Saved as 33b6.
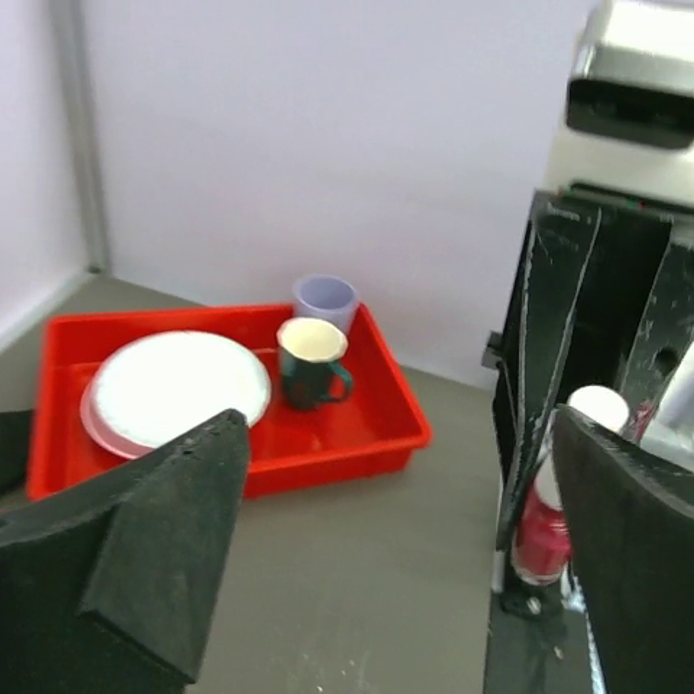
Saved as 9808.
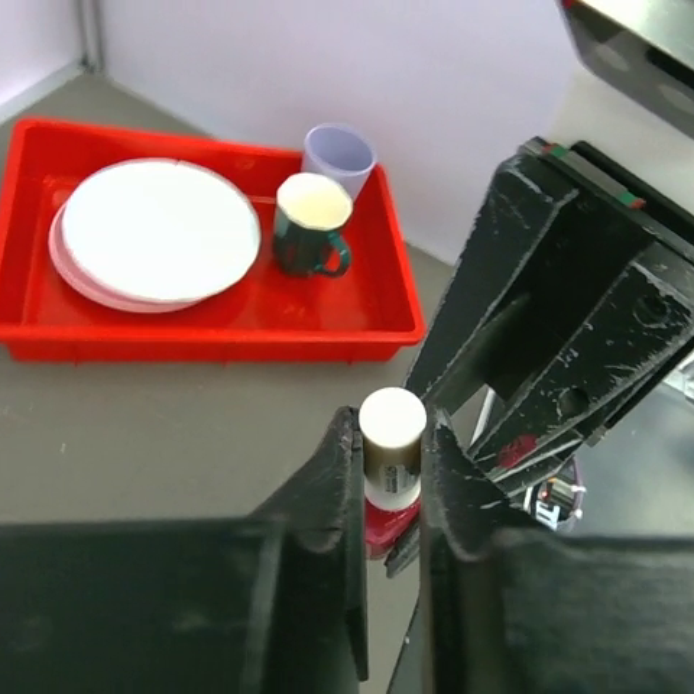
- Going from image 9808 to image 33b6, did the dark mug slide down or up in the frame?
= down
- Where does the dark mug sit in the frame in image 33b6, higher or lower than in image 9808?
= lower
